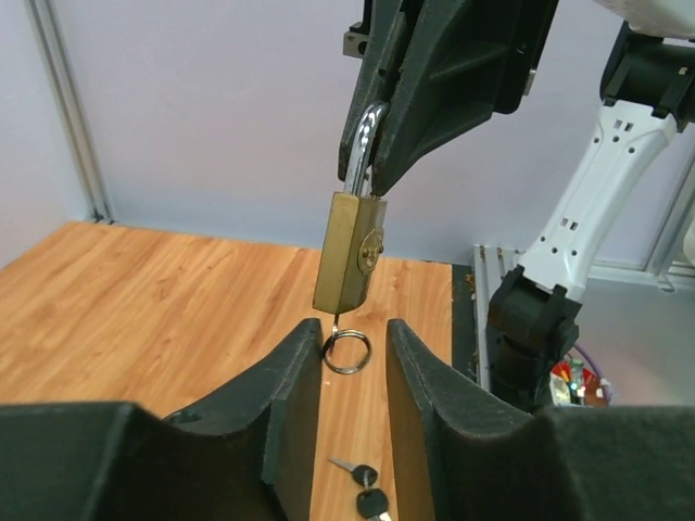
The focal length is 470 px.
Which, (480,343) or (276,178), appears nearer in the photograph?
(480,343)

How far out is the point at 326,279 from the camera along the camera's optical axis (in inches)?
4.75

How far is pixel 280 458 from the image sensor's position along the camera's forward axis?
0.244ft

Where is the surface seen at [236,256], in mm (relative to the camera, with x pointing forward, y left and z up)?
(786, 186, 6)

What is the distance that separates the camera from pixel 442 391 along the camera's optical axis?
8.5cm

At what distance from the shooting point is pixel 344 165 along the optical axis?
127mm

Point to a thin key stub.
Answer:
[336,321]

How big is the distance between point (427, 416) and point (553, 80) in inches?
28.42

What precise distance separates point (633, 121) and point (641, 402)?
329mm

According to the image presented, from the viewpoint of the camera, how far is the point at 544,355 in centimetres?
48.1

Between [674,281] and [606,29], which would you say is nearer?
[606,29]

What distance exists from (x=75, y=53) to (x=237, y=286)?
0.48m

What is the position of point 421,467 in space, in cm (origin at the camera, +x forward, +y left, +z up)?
(6.3, -1.0, -2.8)

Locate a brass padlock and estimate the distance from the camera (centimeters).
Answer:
(350, 252), 11.8 centimeters

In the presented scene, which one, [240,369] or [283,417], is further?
[240,369]

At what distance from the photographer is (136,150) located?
0.86m

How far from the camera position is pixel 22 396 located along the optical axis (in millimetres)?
531

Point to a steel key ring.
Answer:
(346, 352)

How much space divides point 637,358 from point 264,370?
656 mm

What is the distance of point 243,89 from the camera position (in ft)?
2.50
